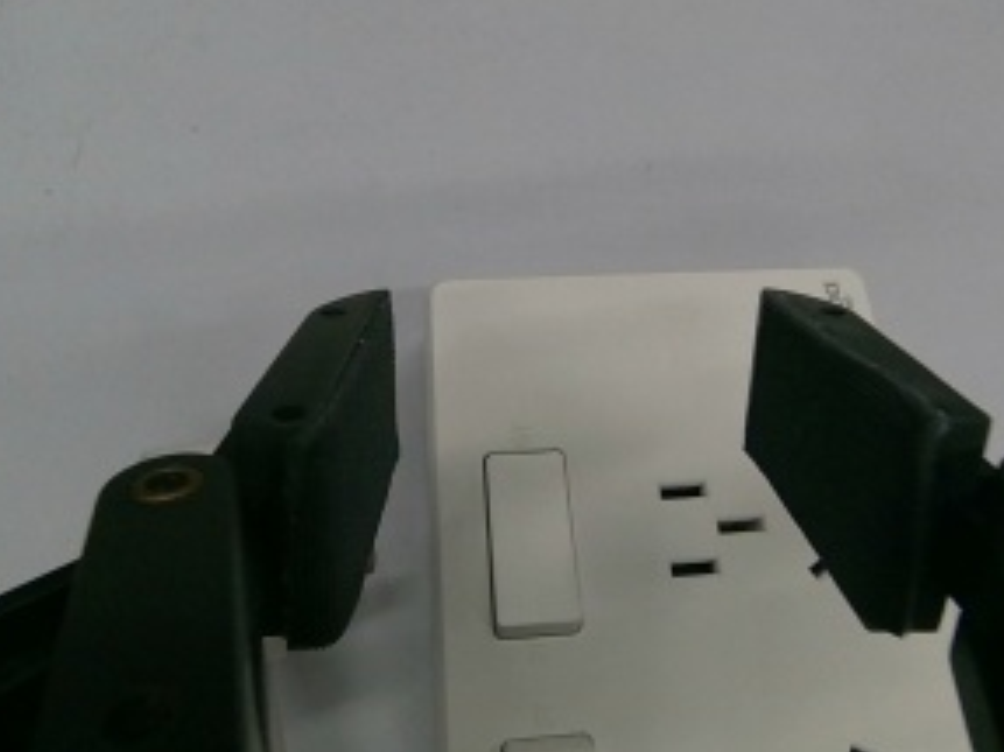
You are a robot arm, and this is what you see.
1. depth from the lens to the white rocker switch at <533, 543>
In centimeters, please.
12.4 cm
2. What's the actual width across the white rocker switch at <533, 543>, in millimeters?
13 mm
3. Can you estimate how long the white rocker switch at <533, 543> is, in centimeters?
2.9 cm
